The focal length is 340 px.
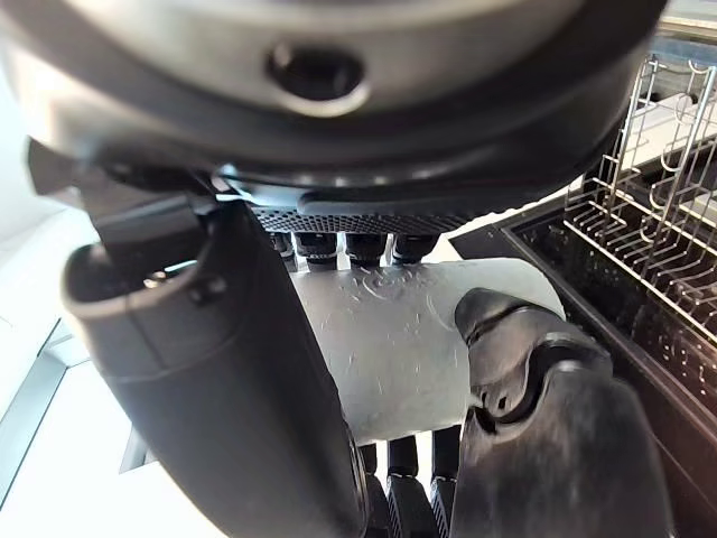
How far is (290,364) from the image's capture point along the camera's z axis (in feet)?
0.221

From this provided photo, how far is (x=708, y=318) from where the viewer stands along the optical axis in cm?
40.4

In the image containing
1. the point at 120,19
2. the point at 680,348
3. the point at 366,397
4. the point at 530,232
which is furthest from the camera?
the point at 530,232

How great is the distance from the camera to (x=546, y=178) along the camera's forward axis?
60 millimetres

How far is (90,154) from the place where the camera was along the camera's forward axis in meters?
0.050

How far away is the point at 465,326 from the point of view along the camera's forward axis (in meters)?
0.103

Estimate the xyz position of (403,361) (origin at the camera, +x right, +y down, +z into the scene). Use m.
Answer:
(0.015, 0.025, 0.106)

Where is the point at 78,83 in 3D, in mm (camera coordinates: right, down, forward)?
(-35, -25, 43)

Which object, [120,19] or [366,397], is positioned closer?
[120,19]

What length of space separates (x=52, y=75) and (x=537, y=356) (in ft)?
0.299

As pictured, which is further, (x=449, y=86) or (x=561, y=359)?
(x=561, y=359)

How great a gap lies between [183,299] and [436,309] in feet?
0.263

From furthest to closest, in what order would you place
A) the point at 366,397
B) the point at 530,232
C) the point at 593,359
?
the point at 530,232 > the point at 366,397 > the point at 593,359

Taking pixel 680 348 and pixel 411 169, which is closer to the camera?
pixel 411 169

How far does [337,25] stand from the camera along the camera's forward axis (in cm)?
4.1

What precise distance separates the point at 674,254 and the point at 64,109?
2.096 feet

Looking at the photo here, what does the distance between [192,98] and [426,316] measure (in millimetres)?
88

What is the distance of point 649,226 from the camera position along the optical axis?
504mm

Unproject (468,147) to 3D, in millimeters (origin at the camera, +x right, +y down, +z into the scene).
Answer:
(17, -21, 52)

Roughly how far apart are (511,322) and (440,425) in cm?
4.4

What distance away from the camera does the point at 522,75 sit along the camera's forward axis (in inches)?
1.83

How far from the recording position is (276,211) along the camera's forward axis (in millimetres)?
71

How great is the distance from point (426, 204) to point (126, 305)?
0.176 feet
